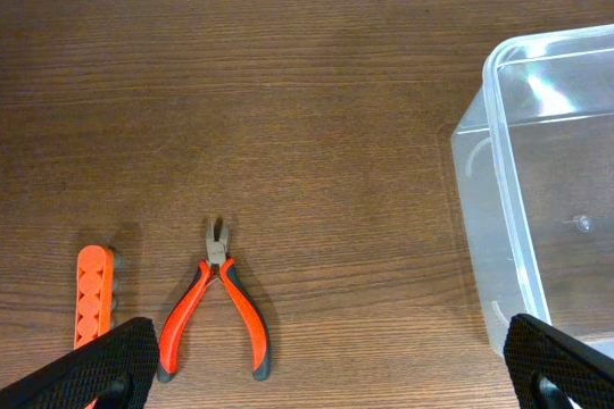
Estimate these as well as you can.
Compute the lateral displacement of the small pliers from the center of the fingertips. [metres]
Left: 0.081m.
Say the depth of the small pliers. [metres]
0.257m.
